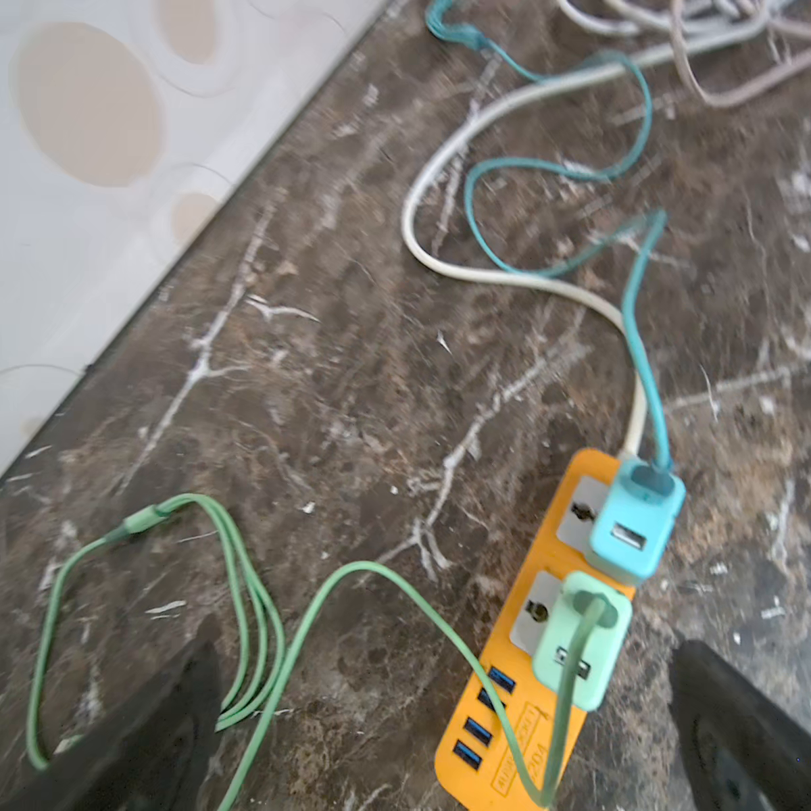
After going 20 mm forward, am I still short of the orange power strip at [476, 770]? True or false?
True

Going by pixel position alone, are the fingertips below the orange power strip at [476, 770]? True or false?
False.

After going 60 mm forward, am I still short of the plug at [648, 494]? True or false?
True

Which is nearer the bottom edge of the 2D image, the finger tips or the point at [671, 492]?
The finger tips are closer to the bottom edge than the point at [671, 492].

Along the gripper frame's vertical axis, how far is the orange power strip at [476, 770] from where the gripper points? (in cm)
For the arm to point straight at the orange power strip at [476, 770], its up/down shift in the gripper frame is 12.8 cm down.

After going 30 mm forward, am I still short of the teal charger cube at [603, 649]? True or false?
True

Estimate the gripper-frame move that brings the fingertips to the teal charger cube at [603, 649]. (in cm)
The TCP reaches the teal charger cube at [603, 649] after a tool-frame translation of 5.7 cm right, 5.7 cm down and 4.6 cm forward.

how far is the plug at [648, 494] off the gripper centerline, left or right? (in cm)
7.9 cm right to line up with the plug at [648, 494].

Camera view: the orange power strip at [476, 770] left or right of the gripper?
My answer: right.

